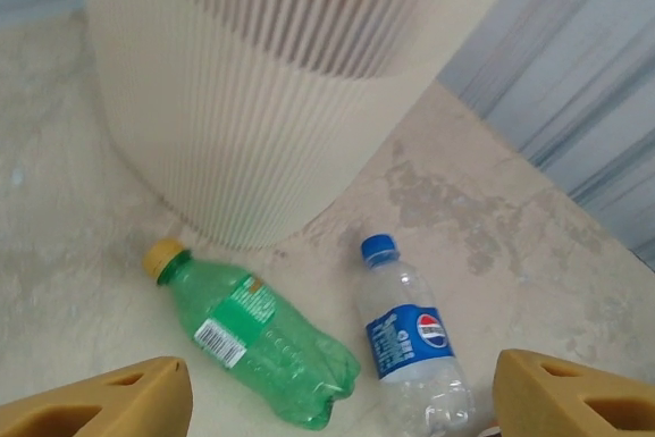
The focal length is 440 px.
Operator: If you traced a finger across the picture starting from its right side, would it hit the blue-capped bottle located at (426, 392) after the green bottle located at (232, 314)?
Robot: no
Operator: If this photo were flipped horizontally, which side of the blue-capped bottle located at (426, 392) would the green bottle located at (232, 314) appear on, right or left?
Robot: right
